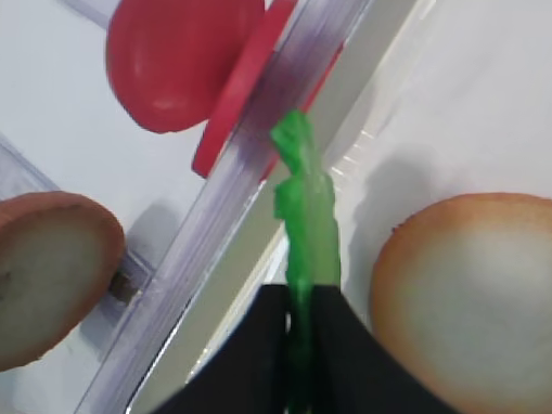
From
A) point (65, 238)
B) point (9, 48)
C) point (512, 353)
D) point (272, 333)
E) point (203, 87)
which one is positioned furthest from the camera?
point (9, 48)

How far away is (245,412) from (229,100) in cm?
12.9

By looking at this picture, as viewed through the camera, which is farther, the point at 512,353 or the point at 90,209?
the point at 90,209

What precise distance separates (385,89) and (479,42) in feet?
0.133

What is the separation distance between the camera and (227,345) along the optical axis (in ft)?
0.296

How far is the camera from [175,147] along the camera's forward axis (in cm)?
27.0

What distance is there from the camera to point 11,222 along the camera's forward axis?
20.9 cm

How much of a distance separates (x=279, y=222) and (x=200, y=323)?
2.31 inches

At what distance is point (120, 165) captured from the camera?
28.3cm

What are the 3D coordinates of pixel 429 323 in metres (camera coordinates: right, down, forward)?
(0.058, 0.044, 0.196)

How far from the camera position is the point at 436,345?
0.194 metres

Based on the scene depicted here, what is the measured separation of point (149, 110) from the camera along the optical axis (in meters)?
0.208

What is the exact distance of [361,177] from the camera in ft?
0.740

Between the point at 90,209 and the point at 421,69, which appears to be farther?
the point at 90,209

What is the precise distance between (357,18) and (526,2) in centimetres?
6.4

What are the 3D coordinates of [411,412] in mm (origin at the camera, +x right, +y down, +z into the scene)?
(18, 27, 68)

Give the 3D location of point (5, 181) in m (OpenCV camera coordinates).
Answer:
(-0.157, -0.015, 0.318)

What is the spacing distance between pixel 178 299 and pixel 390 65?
5.50 inches

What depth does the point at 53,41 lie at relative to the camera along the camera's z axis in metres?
0.304

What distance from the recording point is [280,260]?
0.791 feet

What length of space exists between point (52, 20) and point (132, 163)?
99 mm

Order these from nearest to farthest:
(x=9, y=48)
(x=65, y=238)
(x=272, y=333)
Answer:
(x=272, y=333) < (x=65, y=238) < (x=9, y=48)

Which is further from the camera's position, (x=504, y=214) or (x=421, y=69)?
(x=421, y=69)
